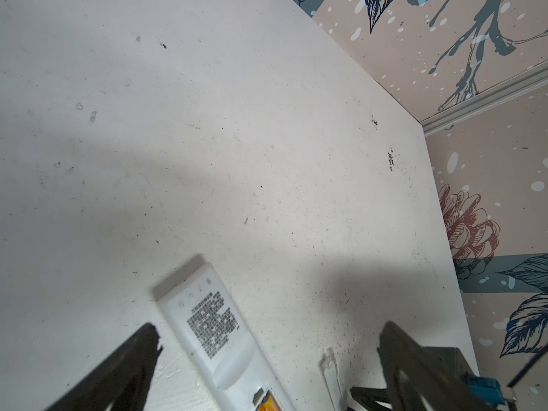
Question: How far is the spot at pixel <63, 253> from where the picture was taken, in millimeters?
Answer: 152 mm

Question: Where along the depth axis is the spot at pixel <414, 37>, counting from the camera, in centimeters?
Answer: 55.2 cm

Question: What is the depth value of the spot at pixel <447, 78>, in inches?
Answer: 26.0 in

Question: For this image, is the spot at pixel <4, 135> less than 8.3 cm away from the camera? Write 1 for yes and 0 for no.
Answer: 0

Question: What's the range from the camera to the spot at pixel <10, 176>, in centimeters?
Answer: 14.4 cm

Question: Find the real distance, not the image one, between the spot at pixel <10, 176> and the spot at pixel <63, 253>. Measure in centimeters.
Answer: 5.6 cm

